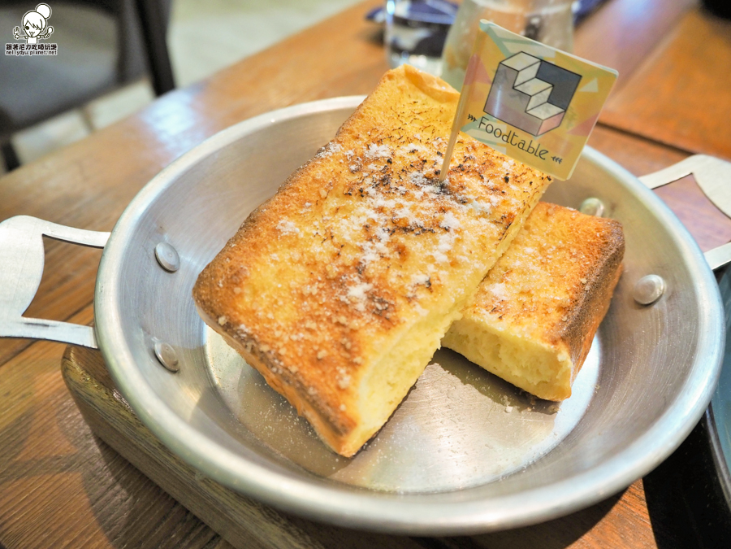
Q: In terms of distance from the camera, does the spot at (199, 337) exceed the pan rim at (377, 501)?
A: Yes
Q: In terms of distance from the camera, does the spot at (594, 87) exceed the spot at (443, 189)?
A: No
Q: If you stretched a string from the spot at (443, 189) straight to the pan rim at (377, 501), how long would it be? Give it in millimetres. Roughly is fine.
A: Estimated: 103 millimetres.
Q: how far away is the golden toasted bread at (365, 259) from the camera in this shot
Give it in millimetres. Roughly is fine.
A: Around 198 millimetres.
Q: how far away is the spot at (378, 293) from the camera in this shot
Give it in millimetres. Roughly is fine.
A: Its depth is about 192 millimetres.
